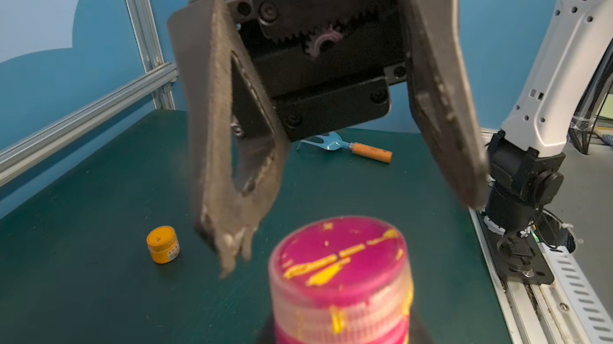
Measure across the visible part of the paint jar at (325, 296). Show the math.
True size ≈ 3.1 cm
Edge pixels: (271, 296), (413, 296)
Size in the image = 413 − 271 = 142 px
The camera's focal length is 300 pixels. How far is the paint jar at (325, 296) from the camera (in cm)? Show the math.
Distance = focal length × true size / size in the image = 300 × 3.1 / 142 = 6.5 cm
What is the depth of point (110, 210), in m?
0.457
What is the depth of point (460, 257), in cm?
42.6
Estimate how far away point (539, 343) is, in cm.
33.9
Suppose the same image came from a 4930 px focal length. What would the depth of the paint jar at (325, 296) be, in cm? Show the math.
Distance = focal length × true size / size in the image = 4930 × 3.1 / 142 = 107.6 cm
